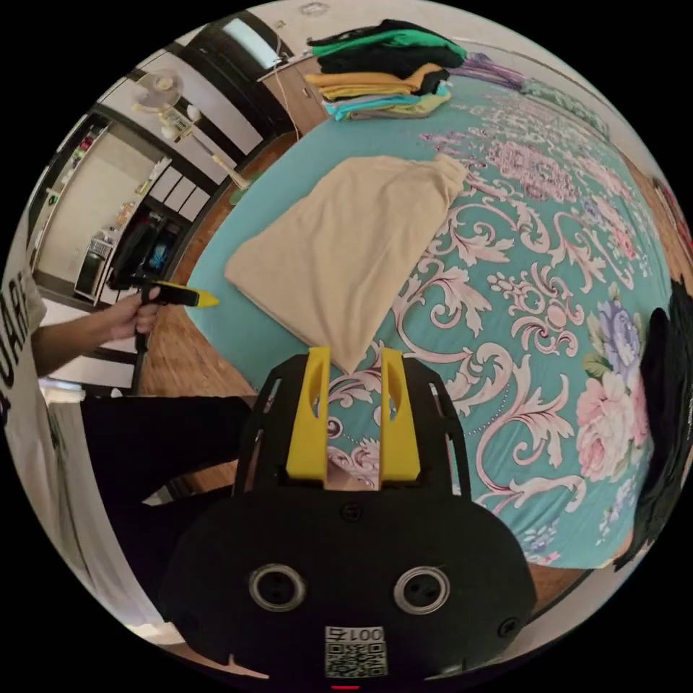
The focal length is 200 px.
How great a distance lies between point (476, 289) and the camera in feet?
0.641

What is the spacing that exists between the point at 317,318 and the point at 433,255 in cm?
16.2

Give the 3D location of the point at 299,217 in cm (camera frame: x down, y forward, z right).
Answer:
(-22.3, 28.2, -7.9)

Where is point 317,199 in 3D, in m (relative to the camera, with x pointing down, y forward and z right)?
(-0.262, 0.283, -0.051)

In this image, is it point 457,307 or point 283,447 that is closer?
point 283,447

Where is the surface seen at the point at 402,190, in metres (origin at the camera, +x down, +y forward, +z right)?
(-0.242, 0.237, 0.080)

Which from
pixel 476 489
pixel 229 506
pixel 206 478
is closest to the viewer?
pixel 229 506

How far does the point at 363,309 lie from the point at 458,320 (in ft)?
0.346

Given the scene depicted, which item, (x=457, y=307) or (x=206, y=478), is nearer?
(x=457, y=307)

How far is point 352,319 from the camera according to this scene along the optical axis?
0.223 m

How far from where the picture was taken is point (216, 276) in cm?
34.7

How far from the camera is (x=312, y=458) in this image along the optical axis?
64 millimetres

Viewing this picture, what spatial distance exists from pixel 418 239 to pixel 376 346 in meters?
0.147

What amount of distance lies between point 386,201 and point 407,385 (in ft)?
0.918

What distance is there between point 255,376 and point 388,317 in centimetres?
19.0

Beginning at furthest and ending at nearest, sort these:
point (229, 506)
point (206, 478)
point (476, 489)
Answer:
point (206, 478) > point (476, 489) > point (229, 506)

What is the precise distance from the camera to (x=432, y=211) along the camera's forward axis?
0.222 meters

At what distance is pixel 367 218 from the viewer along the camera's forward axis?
0.242 metres

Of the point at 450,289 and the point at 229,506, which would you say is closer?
the point at 229,506

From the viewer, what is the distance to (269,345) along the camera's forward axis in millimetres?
260

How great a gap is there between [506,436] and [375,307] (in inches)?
7.69

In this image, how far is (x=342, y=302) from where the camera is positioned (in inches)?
9.05

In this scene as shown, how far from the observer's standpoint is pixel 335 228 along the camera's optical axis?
0.834 ft
